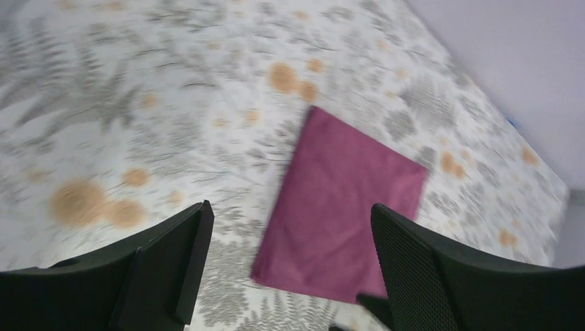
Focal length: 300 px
Moving straight along its axis, the tool tip reaches the level of the thin cloth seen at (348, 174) after 19.3 cm.
The left/right displacement of the thin cloth relative to the tool tip is 8.1 cm right.
